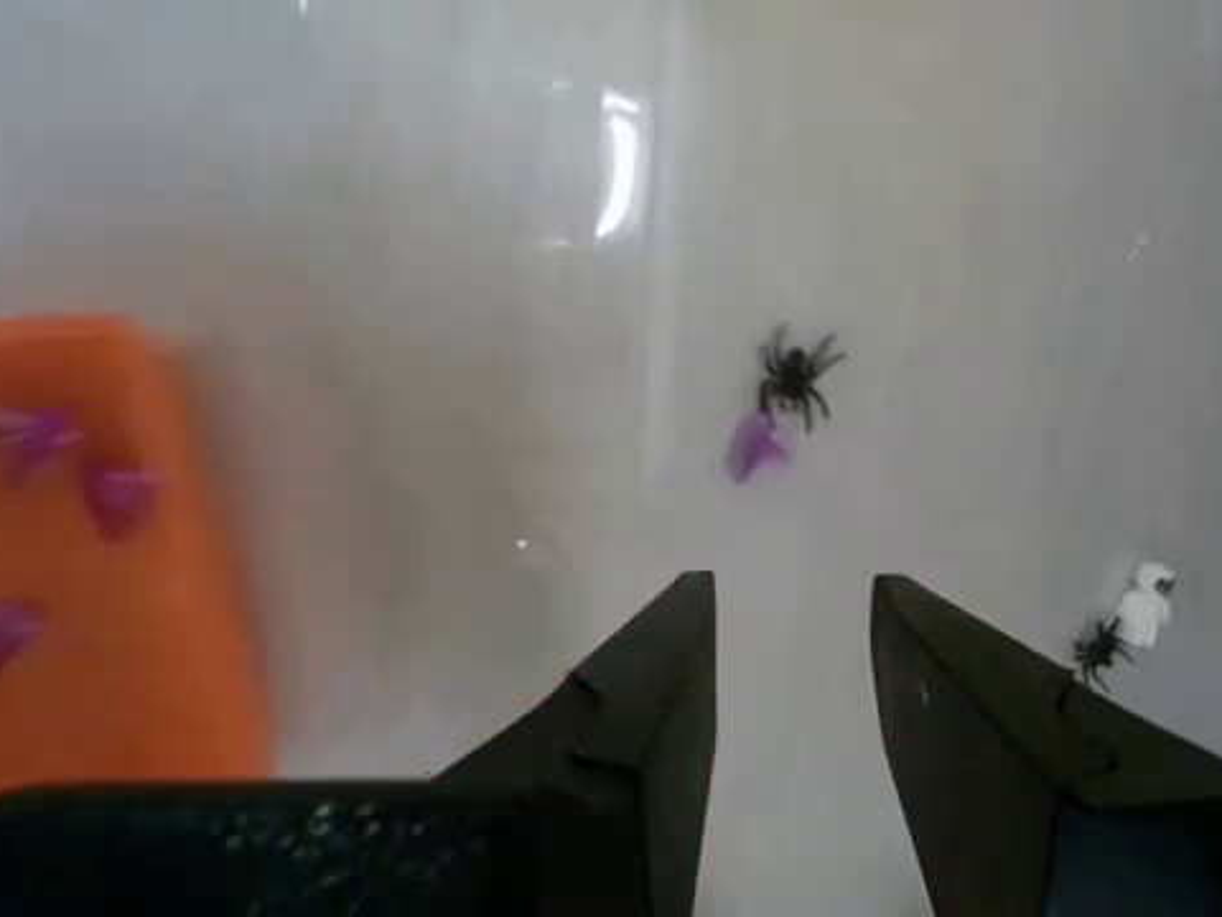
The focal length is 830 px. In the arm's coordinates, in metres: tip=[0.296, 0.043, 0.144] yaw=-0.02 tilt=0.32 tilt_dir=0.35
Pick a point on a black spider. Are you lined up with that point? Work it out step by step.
Black spider: at (793, 365)
Going straight down, the gripper lands at: (611, 419)
Error right in the image ≈ 0.059 m
Error up in the image ≈ 0.014 m
Image right, in the arm's axes = (cos(yaw), sin(yaw)) = (cos(-0.02), sin(-0.02)) = (1.000, -0.020)
Image up, in the arm's axes = (-sin(yaw), cos(yaw)) = (0.020, 1.000)
Move = error right × image right + error up × image up = 0.059 × (1.000, -0.020) + 0.014 × (0.020, 1.000) = (0.059, 0.013) m
New position = tip + move = (0.296, 0.043) + (0.059, 0.013) = (0.355, 0.056) m
Length of the move = √(0.059² + 0.013²) = 0.060 m
Lined up (within 0.02 m)? 0.060 ≥ 0.02, so no
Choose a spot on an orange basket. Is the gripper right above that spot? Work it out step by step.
Orange basket: at (123, 701)
Going straight down, the gripper lands at: (611, 419)
Error right in the image ≈ -0.139 m
Error up in the image ≈ -0.071 m
Image right, in the arm's axes = (cos(yaw), sin(yaw)) = (cos(-0.02), sin(-0.02)) = (1.000, -0.020)
Image up, in the arm's axes = (-sin(yaw), cos(yaw)) = (0.020, 1.000)
Move = error right × image right + error up × image up = -0.139 × (1.000, -0.020) + (-0.071) × (0.020, 1.000) = (-0.140, -0.068) m
New position = tip + move = (0.296, 0.043) + (-0.140, -0.068) = (0.156, -0.025) m
Length of the move = √((-0.140)² + (-0.068)²) = 0.156 m
Lined up (within 0.02 m)? 0.156 ≥ 0.02, so no
